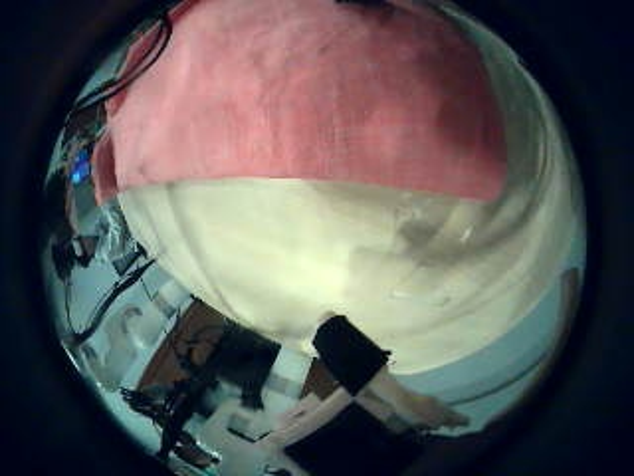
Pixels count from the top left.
In the actual world, point (254, 310) is how far from point (211, 254)? Roughly is fine.
0.12 m.

Distance from camera: which is greater, point (254, 310) or point (207, 258)?
Point (254, 310).

the camera and point (211, 254) less than 0.26 m apart? (yes/no)
Yes.

How far away from the viewer does point (205, 227) sit? Roughly is fine.
0.13 m.

